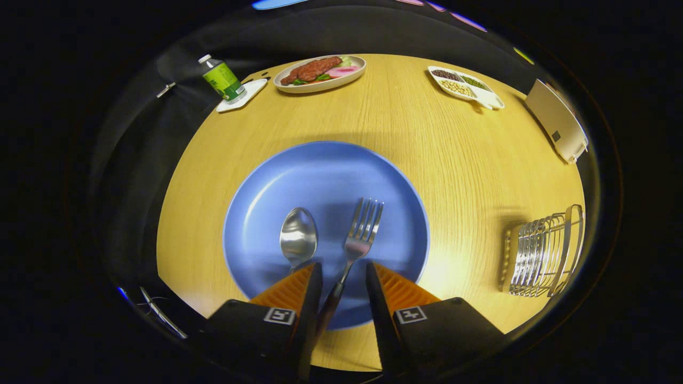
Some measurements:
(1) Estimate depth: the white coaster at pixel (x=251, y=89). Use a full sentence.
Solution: Along the camera's viewing axis, the white coaster at pixel (x=251, y=89) is 0.328 m out.
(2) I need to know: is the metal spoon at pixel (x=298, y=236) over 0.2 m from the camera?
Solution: No.
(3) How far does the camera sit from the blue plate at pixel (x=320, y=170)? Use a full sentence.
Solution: From the viewpoint of this photo, the blue plate at pixel (x=320, y=170) is 0.189 m away.
